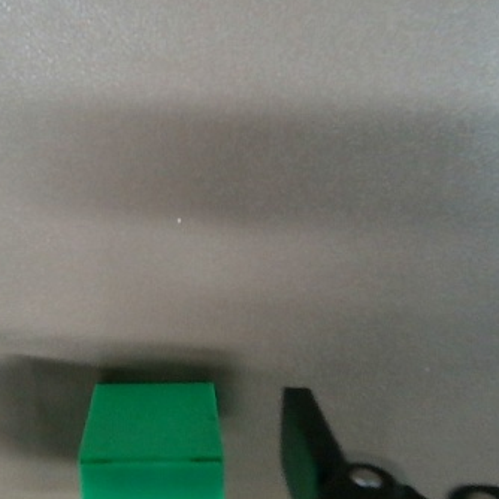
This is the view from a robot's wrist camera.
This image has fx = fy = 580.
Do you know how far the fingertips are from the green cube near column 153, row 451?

The green cube near column 153, row 451 is 1.5 in away.

